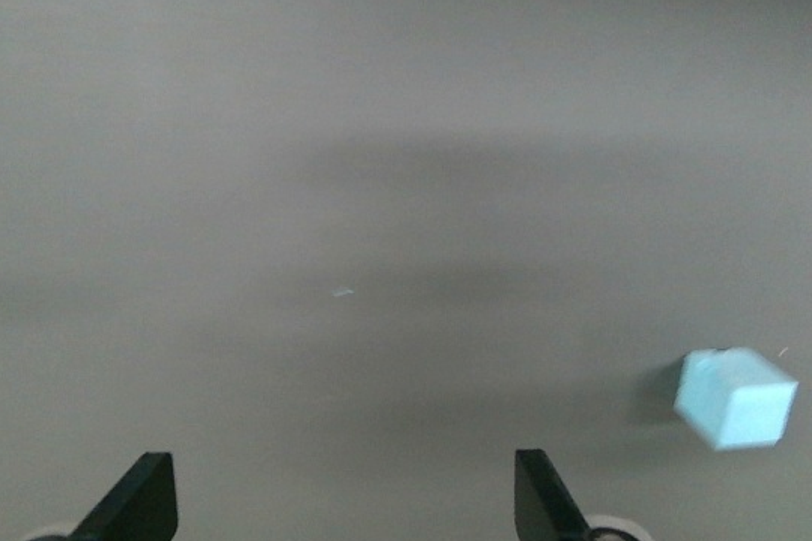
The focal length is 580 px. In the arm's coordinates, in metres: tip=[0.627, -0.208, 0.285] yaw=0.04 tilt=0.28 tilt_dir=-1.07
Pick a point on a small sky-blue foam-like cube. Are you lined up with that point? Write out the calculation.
Small sky-blue foam-like cube: pixel (734, 397)
Where the gripper would land: (319, 225)
Error right in the image ≈ 0.325 m
Error up in the image ≈ -0.148 m
Image right, in the arm's axes = (cos(yaw), sin(yaw)) = (cos(0.04), sin(0.04)) = (0.999, 0.040)
Image up, in the arm's axes = (-sin(yaw), cos(yaw)) = (-0.040, 0.999)
Move = error right * image right + error up * image up = 0.325 * (0.999, 0.040) + (-0.148) * (-0.040, 0.999) = (0.331, -0.135) m
New position = tip + move = (0.627, -0.208) + (0.331, -0.135) = (0.958, -0.343) m
Length of the move = sqrt(0.331^2 + (-0.135)^2) = 0.357 m
Lined up (within 0.02 m)? 0.357 >= 0.02, so no
